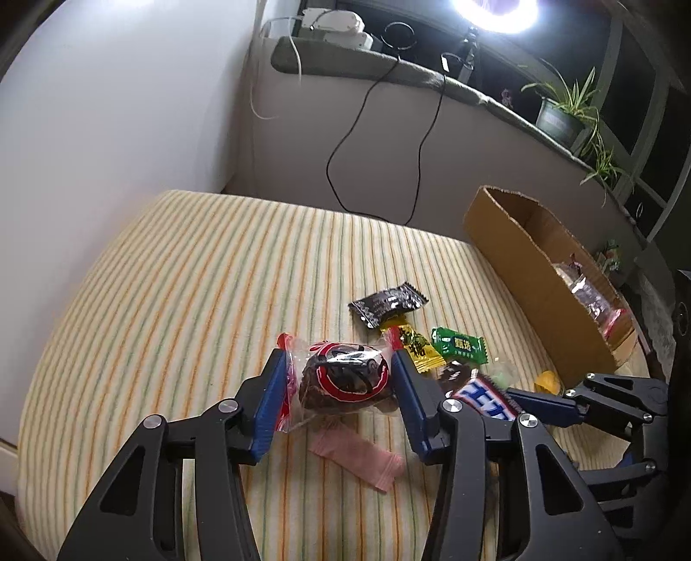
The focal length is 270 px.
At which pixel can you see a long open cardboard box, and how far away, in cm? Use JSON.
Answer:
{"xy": [531, 285], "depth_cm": 21.3}

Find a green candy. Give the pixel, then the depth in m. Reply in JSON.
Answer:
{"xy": [460, 348], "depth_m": 0.171}

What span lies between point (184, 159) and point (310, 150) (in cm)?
26.3

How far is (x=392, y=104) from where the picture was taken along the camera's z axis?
0.410 meters

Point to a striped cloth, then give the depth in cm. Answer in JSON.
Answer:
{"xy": [173, 302], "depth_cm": 14.9}

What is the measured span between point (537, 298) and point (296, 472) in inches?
9.83

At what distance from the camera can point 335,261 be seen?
20.9cm

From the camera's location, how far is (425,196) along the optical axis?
0.557m

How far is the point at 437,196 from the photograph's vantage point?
0.555m

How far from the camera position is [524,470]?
45 mm

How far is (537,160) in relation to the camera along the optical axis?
0.454 meters

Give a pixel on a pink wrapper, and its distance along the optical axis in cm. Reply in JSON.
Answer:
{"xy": [359, 460], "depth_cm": 11.3}

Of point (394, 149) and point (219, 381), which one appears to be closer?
point (219, 381)

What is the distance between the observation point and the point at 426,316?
19.2 cm

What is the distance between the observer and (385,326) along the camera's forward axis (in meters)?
0.174

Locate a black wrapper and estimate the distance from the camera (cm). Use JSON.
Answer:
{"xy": [389, 304], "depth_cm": 17.7}

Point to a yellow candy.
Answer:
[415, 348]

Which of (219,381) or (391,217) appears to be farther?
(391,217)

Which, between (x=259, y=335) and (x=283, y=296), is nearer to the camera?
(x=259, y=335)

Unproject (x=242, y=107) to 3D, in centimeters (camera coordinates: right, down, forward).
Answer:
(-19.2, -35.1, 40.8)

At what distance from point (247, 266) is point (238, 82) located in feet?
1.357

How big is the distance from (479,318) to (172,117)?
397 mm

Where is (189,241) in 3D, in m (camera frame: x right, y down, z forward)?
(-0.121, -0.036, 0.188)
